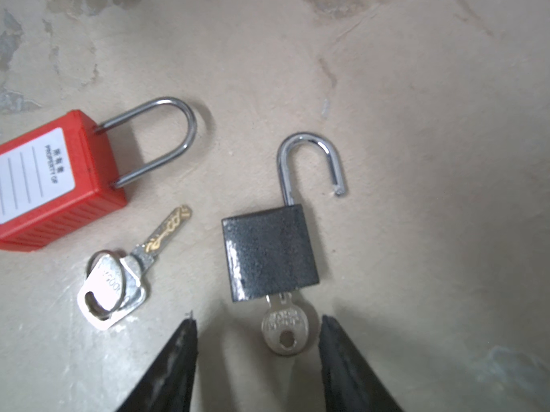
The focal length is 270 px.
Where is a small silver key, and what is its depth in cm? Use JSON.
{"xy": [285, 321], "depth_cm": 9.6}
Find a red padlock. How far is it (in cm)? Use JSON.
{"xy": [50, 184], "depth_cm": 10.2}
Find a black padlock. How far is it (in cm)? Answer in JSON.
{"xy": [269, 254], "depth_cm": 9.6}
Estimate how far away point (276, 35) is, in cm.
14.0
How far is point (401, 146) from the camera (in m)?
0.118
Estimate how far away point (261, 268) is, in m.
0.095
